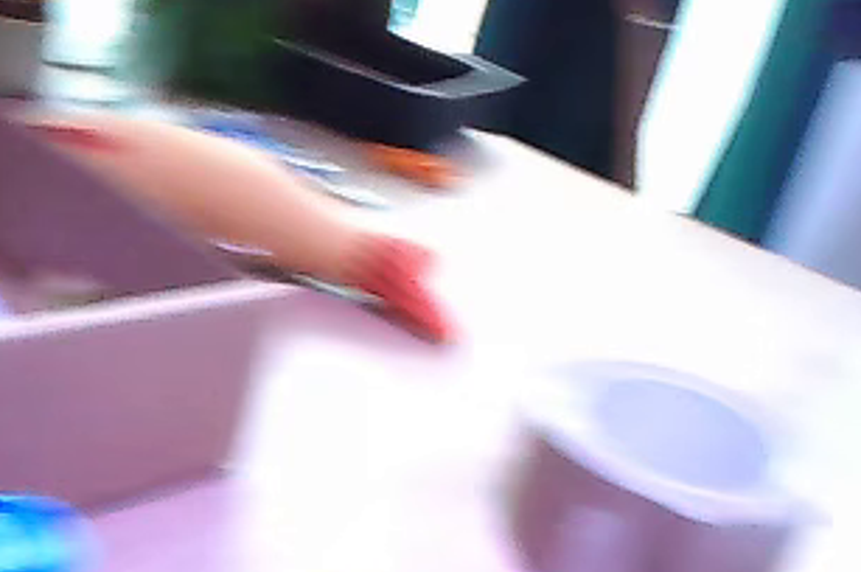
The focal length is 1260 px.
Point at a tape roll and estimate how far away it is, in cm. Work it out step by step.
Pixel: (652, 506)
Edges: (516, 467), (786, 534)
Apparent size = √((786 − 516)² + (534 − 467)²) = 278 px
Real size ≈ 8.8 cm
Depth = focal length × real size ÷ apparent size = 1260 × 8.8 ÷ 278 = 39.9 cm
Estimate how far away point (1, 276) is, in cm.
49.4
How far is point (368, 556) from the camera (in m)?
0.40
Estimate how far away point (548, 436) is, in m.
0.40
